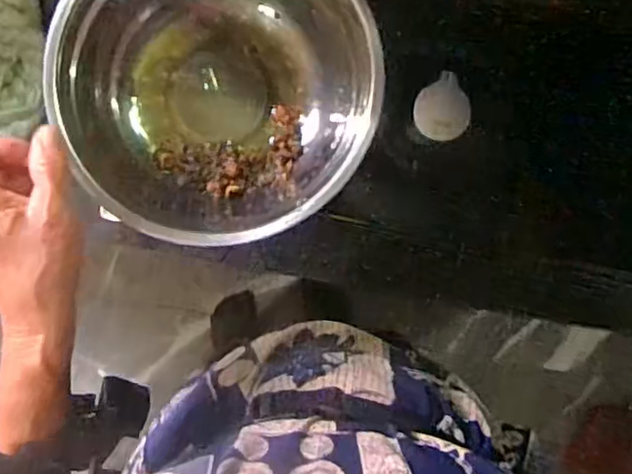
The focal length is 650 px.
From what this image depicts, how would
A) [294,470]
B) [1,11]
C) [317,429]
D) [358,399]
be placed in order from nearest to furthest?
[294,470] → [317,429] → [358,399] → [1,11]

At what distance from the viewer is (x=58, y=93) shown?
39.4 cm

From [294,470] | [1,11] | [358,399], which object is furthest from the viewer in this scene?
[1,11]

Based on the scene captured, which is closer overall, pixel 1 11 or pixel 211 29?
pixel 211 29

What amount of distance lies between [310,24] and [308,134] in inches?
2.93

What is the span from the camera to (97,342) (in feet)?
4.346

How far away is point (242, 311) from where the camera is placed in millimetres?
1299

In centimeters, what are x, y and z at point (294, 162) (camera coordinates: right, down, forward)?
(-1.6, -5.1, 44.5)

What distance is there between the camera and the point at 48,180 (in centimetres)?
34.5

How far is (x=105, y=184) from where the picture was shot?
42.3 centimetres

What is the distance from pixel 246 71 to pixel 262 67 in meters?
0.012

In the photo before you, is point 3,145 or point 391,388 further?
point 391,388

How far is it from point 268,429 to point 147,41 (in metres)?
0.266

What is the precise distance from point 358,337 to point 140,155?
21.1 centimetres

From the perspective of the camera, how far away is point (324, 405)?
40.6 centimetres

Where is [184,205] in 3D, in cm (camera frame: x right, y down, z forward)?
(-9.2, -2.2, 44.6)

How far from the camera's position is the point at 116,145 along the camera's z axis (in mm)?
423

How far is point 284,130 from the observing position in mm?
449

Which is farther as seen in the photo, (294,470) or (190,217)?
(190,217)

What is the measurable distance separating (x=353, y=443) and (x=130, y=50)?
0.289 metres

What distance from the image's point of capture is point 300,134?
0.450 m

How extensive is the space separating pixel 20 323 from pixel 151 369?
1.048 m

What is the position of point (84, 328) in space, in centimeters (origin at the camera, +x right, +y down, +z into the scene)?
(-47.7, 19.0, 131.3)
